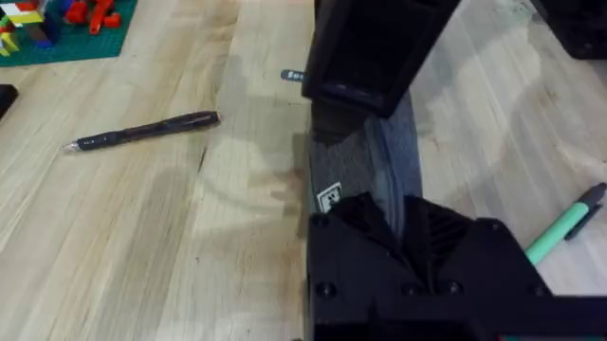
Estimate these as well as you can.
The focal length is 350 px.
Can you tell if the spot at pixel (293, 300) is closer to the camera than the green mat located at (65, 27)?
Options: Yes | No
Yes
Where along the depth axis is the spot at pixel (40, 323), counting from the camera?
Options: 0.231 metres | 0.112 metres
0.231 metres
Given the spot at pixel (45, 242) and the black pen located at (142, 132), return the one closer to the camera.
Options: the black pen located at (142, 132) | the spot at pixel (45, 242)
the spot at pixel (45, 242)
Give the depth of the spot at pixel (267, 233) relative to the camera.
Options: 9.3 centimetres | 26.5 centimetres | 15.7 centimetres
26.5 centimetres
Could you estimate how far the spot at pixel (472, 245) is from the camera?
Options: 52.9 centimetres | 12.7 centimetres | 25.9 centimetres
12.7 centimetres
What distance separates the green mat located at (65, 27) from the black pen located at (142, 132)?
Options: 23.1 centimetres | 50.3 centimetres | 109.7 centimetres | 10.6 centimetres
23.1 centimetres
